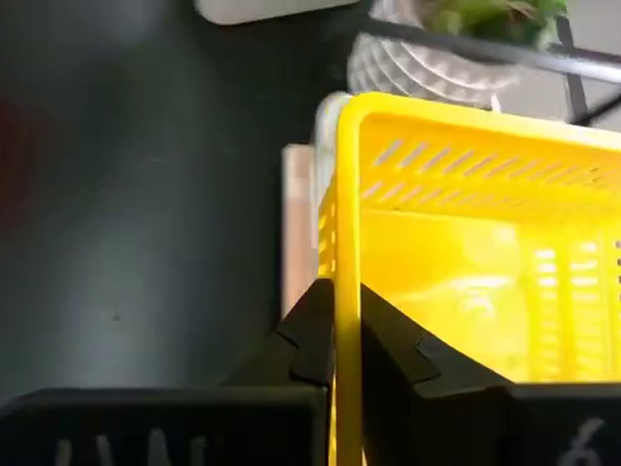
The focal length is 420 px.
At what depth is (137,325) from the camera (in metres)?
0.319

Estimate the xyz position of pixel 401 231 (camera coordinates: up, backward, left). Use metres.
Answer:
(0.001, -0.175, -0.038)

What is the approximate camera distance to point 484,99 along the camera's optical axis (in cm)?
33.8

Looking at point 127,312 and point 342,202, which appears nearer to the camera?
point 342,202

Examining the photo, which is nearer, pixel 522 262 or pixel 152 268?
pixel 522 262

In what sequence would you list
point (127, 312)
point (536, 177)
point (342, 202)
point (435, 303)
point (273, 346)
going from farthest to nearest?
point (127, 312) → point (435, 303) → point (536, 177) → point (342, 202) → point (273, 346)

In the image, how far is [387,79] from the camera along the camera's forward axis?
1.124 feet

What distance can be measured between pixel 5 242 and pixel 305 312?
1.061 feet

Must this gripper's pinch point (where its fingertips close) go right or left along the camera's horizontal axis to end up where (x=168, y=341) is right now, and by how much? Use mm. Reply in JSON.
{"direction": "left", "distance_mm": 118}

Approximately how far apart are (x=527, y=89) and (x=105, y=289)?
1.567 feet

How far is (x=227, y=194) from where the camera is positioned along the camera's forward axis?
14.31 inches

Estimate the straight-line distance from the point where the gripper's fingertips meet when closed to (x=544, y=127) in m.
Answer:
0.073

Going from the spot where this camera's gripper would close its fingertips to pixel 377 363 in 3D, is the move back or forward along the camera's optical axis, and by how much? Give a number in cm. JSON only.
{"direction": "back", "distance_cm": 3.6}

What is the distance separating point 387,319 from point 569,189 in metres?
0.114

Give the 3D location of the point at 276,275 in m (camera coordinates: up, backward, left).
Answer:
(-0.035, -0.353, 0.028)

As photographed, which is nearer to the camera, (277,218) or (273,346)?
(273,346)

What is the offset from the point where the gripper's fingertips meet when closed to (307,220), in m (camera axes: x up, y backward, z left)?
(0.028, -0.223, 0.013)

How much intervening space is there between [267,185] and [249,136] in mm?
50

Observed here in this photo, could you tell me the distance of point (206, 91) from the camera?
0.385m

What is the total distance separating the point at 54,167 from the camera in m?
0.336

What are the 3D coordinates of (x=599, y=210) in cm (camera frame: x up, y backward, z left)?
(1.0, -17.7, -12.2)

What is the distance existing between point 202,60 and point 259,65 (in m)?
0.053

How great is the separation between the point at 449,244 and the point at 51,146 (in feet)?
1.060

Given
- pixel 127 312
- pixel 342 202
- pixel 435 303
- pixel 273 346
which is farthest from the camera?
pixel 127 312

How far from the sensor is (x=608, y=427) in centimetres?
3.5

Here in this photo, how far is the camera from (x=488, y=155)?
0.418 feet

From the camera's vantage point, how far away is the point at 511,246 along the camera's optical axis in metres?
0.187
